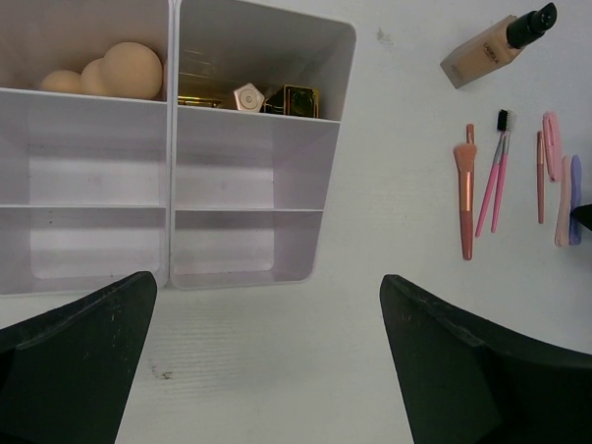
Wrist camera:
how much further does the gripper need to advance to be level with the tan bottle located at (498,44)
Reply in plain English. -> The forward distance from the fingertips along the gripper's pointing direction to the tan bottle located at (498,44) is 9.9 in.
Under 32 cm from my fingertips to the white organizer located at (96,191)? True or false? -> True
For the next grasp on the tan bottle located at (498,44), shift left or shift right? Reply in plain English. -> To grasp the tan bottle located at (498,44), the jaws have to slide right.
